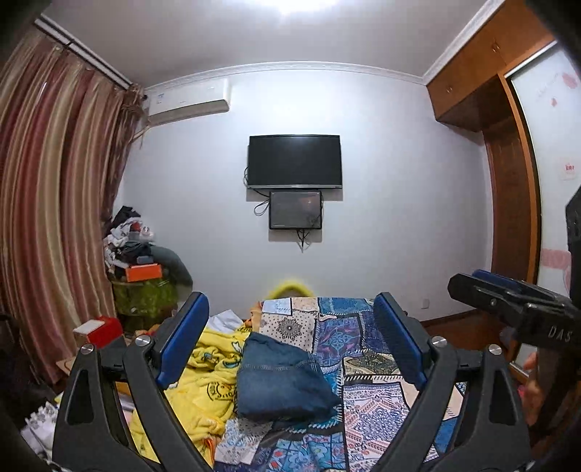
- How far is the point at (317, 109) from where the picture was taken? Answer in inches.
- 65.8 inches
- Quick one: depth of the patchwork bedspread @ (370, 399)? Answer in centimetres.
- 41.4 centimetres
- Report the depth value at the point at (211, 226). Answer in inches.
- 67.4 inches
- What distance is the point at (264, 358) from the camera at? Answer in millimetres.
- 535 millimetres
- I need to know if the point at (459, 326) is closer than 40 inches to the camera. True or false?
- False
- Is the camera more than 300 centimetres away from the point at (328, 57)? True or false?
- False
